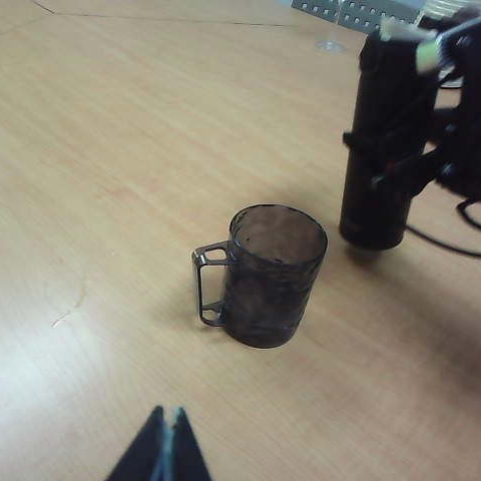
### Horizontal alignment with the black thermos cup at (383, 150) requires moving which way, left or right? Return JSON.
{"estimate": "right"}

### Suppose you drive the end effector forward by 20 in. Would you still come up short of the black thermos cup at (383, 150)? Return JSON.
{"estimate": false}

